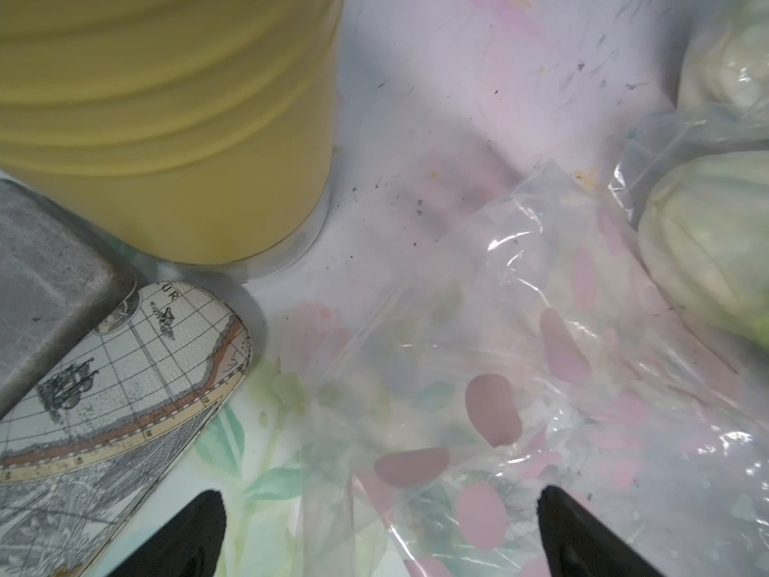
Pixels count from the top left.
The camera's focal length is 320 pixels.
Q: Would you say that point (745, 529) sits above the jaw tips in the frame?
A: no
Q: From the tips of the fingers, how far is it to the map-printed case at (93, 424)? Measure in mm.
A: 121 mm
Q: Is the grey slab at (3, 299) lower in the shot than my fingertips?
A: no
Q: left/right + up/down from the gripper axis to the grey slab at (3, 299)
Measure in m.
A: 0.153 m left, 0.033 m up
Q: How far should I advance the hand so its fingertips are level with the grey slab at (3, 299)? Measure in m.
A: 0.056 m
